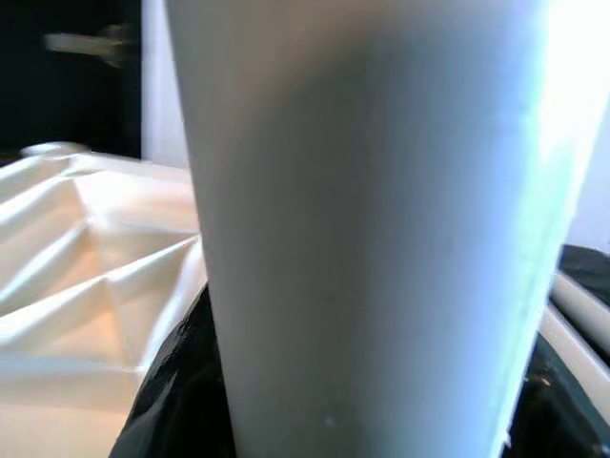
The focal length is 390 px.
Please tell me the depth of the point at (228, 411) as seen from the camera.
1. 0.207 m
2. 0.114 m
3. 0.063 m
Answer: 3. 0.063 m
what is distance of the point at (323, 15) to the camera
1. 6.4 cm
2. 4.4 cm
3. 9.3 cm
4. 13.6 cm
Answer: 2. 4.4 cm
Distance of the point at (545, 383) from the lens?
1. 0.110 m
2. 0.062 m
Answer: 2. 0.062 m
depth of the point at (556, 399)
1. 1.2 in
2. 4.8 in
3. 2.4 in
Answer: 3. 2.4 in
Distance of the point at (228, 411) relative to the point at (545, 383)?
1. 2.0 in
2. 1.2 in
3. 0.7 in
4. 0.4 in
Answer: 1. 2.0 in
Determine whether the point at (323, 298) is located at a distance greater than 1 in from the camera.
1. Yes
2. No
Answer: 1. Yes
